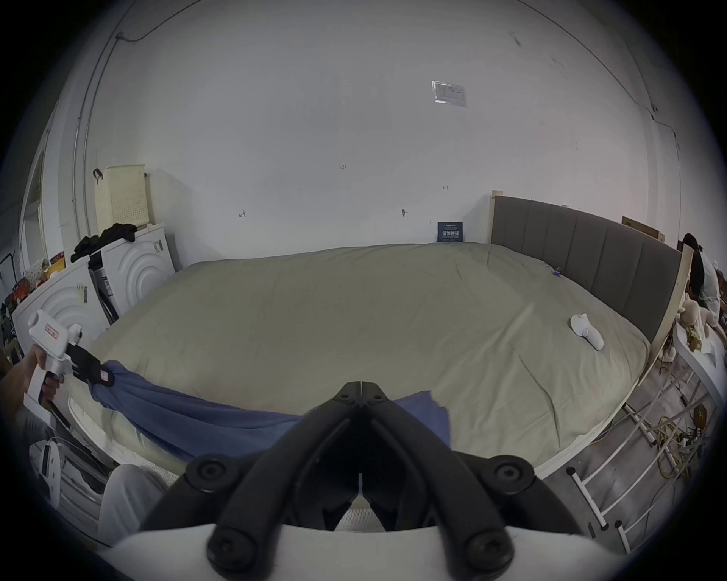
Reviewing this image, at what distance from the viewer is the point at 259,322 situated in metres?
0.539

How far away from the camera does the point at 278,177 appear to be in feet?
3.509

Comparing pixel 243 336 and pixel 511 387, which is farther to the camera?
pixel 243 336

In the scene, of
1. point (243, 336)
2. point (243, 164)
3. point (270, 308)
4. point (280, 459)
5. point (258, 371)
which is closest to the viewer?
point (280, 459)

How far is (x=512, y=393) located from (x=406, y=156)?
4.024ft

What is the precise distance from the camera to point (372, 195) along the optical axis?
115.7cm

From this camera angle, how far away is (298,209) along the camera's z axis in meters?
1.162

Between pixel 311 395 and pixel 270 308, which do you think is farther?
pixel 270 308

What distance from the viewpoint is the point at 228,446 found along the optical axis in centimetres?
19.4

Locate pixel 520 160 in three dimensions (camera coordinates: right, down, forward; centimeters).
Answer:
(109.8, -91.6, 105.6)

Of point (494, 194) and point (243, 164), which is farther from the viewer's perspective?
point (494, 194)

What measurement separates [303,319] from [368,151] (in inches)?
39.75

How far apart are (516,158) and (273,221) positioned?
65.90 inches

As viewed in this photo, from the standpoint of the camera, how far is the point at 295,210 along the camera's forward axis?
3.810 ft

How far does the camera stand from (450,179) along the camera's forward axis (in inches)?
44.46

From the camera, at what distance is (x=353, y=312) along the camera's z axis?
1.870 feet

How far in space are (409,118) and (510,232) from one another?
86.3cm

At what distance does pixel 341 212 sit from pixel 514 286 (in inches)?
37.92

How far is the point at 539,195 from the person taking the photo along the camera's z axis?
1.164m

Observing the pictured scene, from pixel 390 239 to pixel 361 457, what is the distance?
4.149 feet

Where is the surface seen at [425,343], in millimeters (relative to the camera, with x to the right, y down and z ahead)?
(133, 114, 447)

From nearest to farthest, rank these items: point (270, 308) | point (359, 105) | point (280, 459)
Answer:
point (280, 459), point (270, 308), point (359, 105)

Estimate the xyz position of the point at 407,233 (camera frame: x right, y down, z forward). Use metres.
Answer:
(0.269, -0.347, 1.265)
